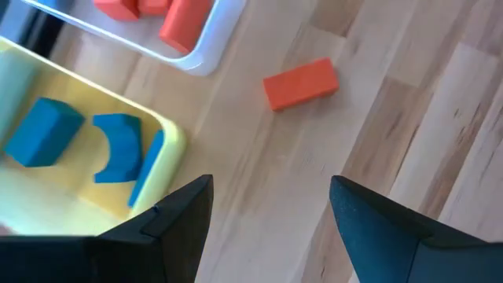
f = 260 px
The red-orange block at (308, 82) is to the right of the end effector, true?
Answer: Yep.
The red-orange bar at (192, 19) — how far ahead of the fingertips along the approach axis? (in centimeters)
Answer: The red-orange bar at (192, 19) is 13.3 centimeters ahead.
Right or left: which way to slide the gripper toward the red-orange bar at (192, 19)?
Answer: Left!
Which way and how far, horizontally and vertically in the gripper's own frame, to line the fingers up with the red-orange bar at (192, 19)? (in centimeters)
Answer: To center the red-orange bar at (192, 19) on the tool axis, the gripper moves 6.0 centimeters left and 8.1 centimeters up.
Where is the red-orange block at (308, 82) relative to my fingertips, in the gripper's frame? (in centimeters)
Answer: Move the gripper 3.6 centimeters right, 3.0 centimeters up and 12.5 centimeters forward.
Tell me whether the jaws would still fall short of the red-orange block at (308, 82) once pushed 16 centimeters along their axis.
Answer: Nope.
